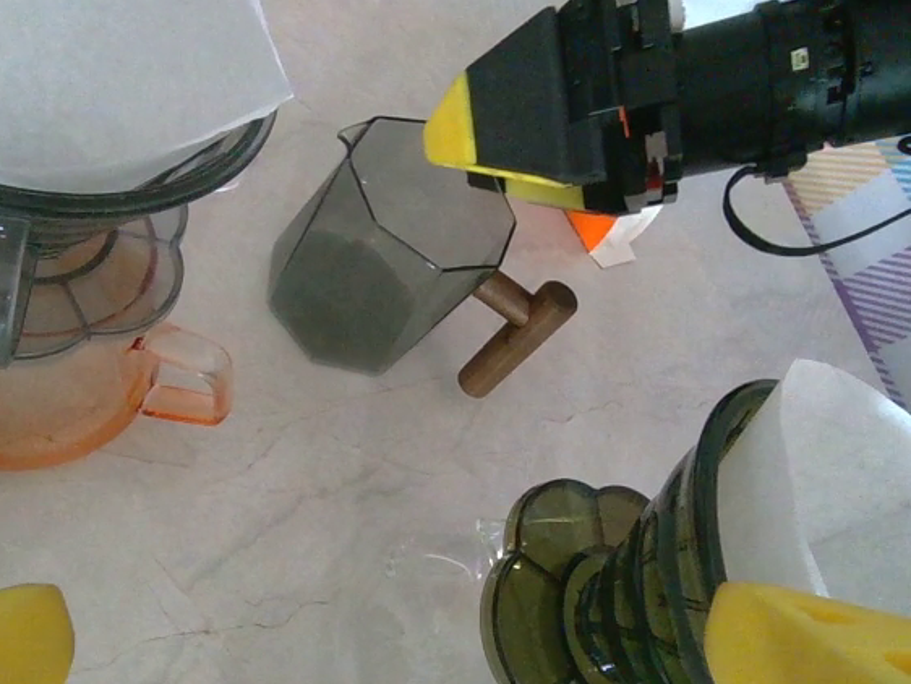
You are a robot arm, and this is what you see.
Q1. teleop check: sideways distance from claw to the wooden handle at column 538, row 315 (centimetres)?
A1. Right by 7.0 centimetres

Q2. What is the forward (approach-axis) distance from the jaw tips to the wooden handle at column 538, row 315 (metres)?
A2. 0.203 metres

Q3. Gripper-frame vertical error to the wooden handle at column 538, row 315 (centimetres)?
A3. Down by 2.8 centimetres

